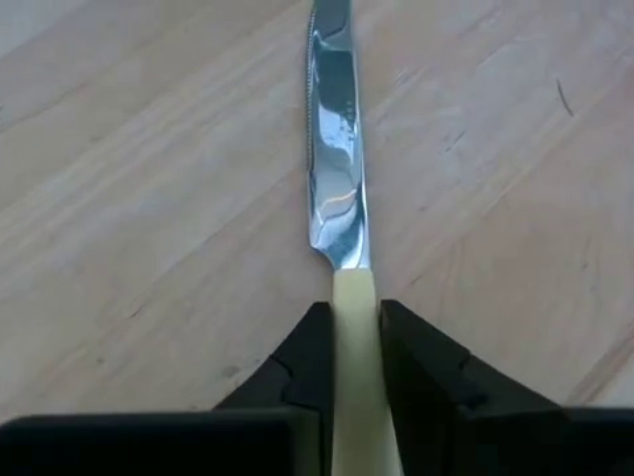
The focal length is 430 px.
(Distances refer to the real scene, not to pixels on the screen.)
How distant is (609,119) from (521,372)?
0.08m

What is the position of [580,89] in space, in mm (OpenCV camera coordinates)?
(81, -46, 133)

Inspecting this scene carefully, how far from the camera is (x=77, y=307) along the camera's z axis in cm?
11.7

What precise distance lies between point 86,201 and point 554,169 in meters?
0.14

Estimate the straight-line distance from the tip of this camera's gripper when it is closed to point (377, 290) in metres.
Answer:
0.01

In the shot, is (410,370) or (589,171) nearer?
(410,370)

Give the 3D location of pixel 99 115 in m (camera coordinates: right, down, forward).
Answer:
(-0.068, -0.038, 0.133)

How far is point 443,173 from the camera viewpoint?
0.414 ft

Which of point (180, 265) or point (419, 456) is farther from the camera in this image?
point (180, 265)

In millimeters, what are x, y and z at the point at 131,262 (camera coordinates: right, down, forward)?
(-53, 7, 121)

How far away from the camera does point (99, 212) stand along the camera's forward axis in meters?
0.12

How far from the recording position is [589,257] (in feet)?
0.39

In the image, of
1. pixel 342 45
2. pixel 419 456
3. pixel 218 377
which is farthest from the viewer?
pixel 342 45

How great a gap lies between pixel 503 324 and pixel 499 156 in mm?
49

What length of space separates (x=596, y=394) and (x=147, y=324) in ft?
0.39

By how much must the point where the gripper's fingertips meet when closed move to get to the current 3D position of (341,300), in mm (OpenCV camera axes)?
(-2, -4, 4)

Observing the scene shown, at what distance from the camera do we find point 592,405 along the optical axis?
109mm

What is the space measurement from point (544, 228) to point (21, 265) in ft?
0.49

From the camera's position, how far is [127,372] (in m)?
0.11

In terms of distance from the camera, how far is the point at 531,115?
0.13m

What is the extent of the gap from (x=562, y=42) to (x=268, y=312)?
12.5 cm

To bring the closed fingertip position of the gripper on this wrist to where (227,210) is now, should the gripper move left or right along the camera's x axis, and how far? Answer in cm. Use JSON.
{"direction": "left", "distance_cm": 3.5}

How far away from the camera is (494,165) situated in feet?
0.41

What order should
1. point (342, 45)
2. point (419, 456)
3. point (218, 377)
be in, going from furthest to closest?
point (342, 45) > point (218, 377) > point (419, 456)

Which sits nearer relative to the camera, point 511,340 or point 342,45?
point 511,340

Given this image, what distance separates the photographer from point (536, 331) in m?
0.11

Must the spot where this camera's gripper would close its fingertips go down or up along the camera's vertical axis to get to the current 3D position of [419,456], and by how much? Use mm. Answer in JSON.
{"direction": "down", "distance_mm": 18}
